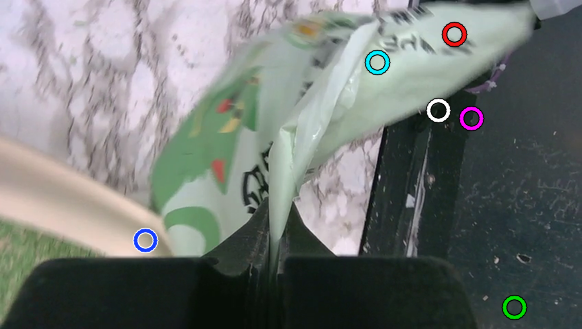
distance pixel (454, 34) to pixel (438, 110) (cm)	30.0
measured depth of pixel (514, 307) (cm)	42.7
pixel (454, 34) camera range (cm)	13.7
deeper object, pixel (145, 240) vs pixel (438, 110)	pixel (438, 110)
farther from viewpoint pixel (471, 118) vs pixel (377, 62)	pixel (471, 118)
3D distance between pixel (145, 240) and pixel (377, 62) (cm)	21.2
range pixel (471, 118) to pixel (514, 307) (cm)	28.2
